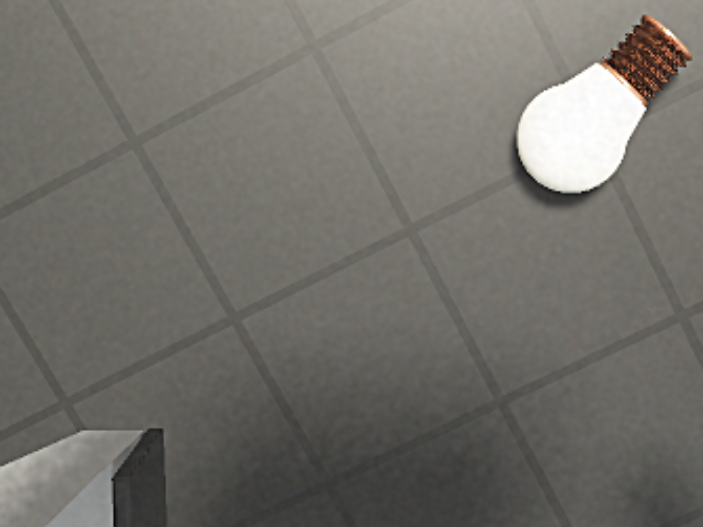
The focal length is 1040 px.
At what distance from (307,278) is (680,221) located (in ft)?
0.28

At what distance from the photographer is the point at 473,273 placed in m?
0.23

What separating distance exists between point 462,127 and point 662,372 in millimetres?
73

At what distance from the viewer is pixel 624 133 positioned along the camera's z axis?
0.682ft

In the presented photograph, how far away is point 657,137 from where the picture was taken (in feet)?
0.74

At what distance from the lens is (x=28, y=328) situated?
0.811ft

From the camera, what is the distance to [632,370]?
0.24 meters

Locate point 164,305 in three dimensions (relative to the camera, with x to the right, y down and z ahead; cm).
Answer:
(-4.3, 1.0, 24.3)

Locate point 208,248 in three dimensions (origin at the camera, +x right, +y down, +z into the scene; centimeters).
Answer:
(-3.2, -0.3, 23.9)

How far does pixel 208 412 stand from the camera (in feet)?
0.81

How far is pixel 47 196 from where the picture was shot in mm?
239

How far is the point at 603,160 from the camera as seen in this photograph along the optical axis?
0.21m
